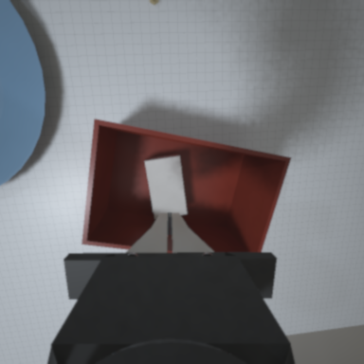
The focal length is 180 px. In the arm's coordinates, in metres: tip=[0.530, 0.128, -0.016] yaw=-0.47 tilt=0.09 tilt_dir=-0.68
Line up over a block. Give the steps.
Block: pixel (166, 185)
Spot straight below the gripper: (165, 198)
Gap right in the image ≈ 0.000 m
Gap up in the image ≈ 0.016 m
Image right, in the arm's axes = (cos(yaw), sin(yaw)) = (cos(-0.47), sin(-0.47)) = (0.892, -0.453)
Image up, in the arm's axes = (-sin(yaw), cos(yaw)) = (0.453, 0.892)
Move = gap right · image right + gap up · image up = 0.000 · (0.892, -0.453) + 0.016 · (0.453, 0.892) = (0.007, 0.014) m
Target = tip + move = (0.530, 0.128) + (0.007, 0.014) = (0.537, 0.142) m
Distance to move = √(0.007² + 0.014²) = 0.016 m
Lined up already (within 0.02 m)? 0.016 < 0.02, so yes
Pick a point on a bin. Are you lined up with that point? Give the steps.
Bin: pixel (212, 188)
Spot straight below the gripper: (165, 198)
Gap right in the image ≈ 0.062 m
Gap up in the image ≈ 0.004 m
Image right, in the arm's axes = (cos(yaw), sin(yaw)) = (cos(-0.47), sin(-0.47)) = (0.892, -0.453)
Image up, in the arm's axes = (-sin(yaw), cos(yaw)) = (0.453, 0.892)
Move = gap right · image right + gap up · image up = 0.062 · (0.892, -0.453) + 0.004 · (0.453, 0.892) = (0.057, -0.025) m
Target = tip + move = (0.530, 0.128) + (0.057, -0.025) = (0.587, 0.103) m
Distance to move = √(0.057² + (-0.025)²) = 0.062 m
Lined up (within 0.02 m)? 0.062 ≥ 0.02, so no
